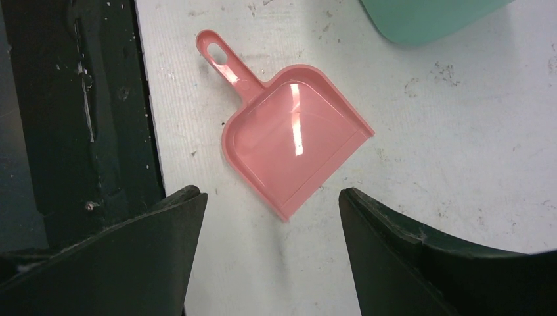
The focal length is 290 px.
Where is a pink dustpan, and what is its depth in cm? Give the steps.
Pixel: (296, 130)
Edge pixels: (197, 37), (330, 174)
Apparent span = sqrt((330 - 197)^2 + (174 - 37)^2) = 191 px
Physical span ≈ 20.3 cm
Distance from the camera = focal length * physical span / apparent span = 290 * 20.3 / 191 = 30.8 cm
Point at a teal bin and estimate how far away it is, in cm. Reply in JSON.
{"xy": [412, 22], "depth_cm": 27.9}
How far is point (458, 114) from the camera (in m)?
0.343
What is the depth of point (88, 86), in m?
0.310
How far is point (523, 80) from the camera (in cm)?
34.9
